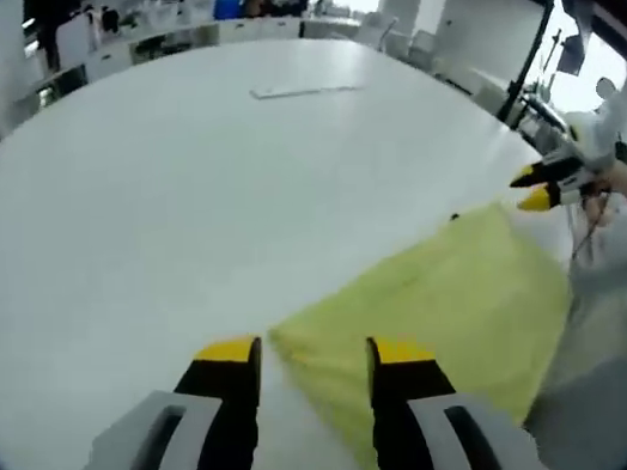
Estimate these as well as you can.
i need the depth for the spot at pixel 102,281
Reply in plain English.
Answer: Roughly 171 mm from the viewpoint.
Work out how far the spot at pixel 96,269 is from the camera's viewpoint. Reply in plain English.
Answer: The camera is 176 mm from the spot at pixel 96,269.
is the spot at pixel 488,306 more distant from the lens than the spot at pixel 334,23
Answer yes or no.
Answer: No.
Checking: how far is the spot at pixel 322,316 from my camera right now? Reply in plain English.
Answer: It's roughly 186 mm from the lens.
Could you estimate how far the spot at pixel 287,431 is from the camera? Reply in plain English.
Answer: The spot at pixel 287,431 sits about 133 mm away.
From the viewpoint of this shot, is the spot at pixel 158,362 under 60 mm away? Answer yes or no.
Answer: No.
